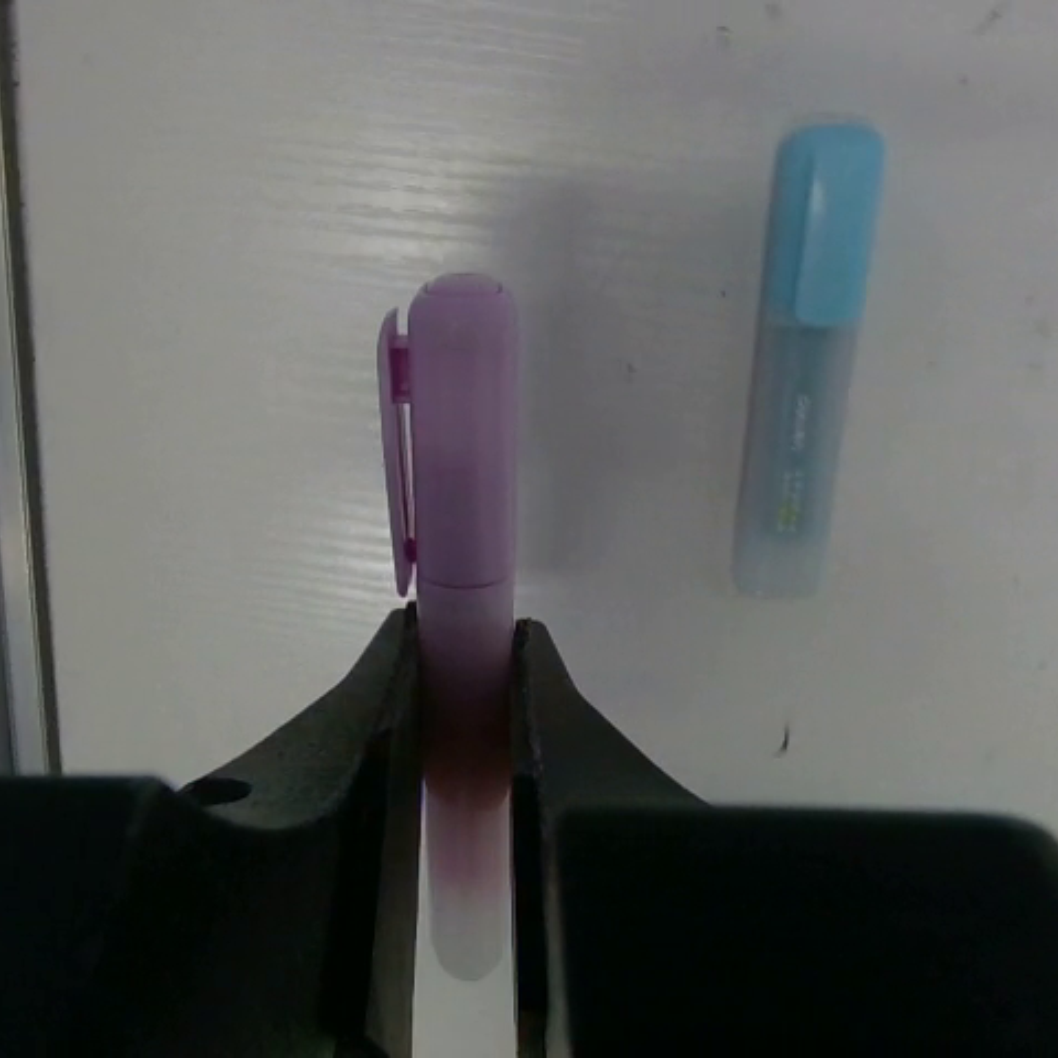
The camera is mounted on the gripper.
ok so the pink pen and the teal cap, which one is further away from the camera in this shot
That's the teal cap.
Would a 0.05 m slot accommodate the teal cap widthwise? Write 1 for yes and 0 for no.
1
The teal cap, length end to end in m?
About 0.046 m, I think.
